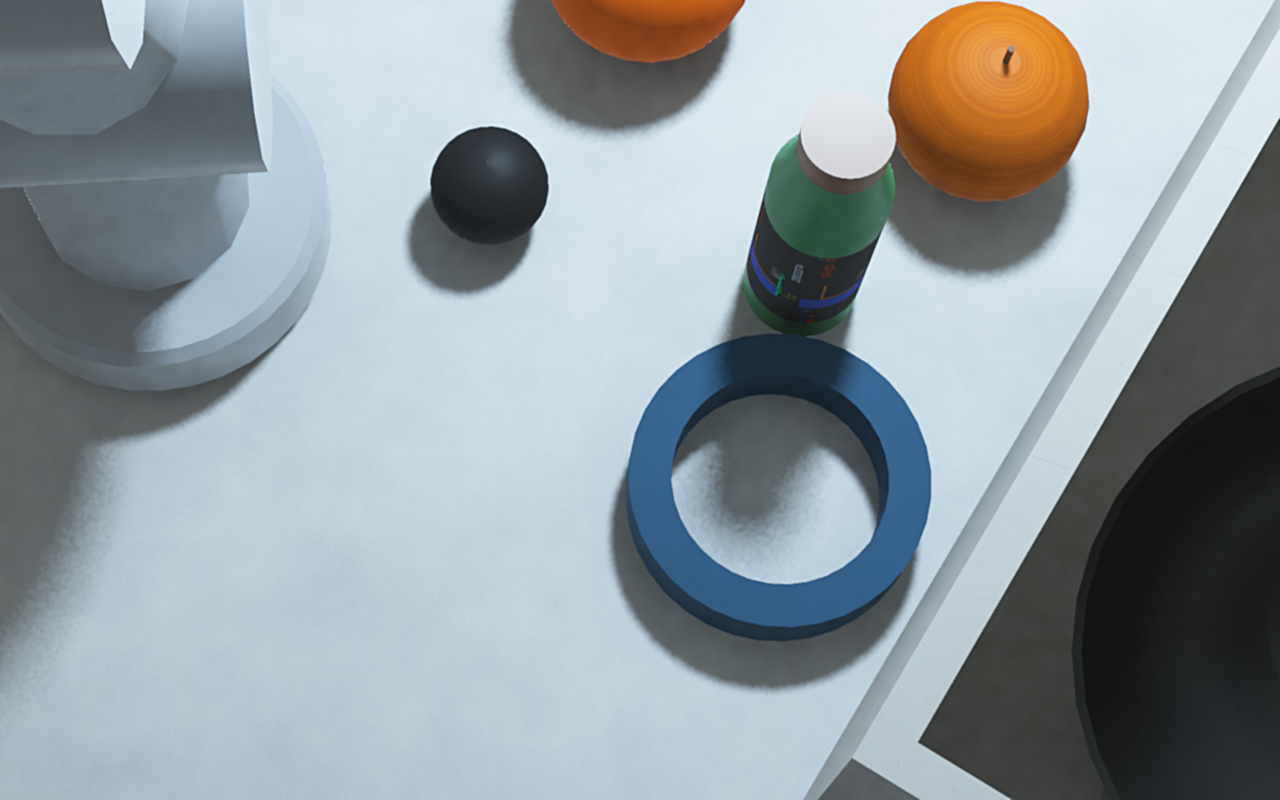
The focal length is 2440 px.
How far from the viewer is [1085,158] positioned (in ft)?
3.004

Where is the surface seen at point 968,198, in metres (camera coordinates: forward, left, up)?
(0.884, -0.119, 0.073)

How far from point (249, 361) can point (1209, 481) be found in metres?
0.339

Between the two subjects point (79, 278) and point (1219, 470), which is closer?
point (1219, 470)

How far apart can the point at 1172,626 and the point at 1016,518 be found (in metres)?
0.146

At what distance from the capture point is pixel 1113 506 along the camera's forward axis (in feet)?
2.399

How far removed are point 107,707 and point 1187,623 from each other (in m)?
0.363

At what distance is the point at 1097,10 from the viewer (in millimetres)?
935

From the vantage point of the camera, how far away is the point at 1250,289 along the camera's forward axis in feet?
2.951

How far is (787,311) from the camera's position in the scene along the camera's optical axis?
34.11 inches

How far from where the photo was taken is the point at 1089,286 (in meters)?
0.900

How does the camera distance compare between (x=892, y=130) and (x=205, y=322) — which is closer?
(x=892, y=130)

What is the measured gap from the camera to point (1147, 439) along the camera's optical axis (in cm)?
88.0

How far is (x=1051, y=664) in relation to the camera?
2.798 feet

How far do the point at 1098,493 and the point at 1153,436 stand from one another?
0.100 feet

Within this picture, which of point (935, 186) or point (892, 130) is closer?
point (892, 130)

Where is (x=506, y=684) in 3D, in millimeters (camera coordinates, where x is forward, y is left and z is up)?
(844, 46, -99)
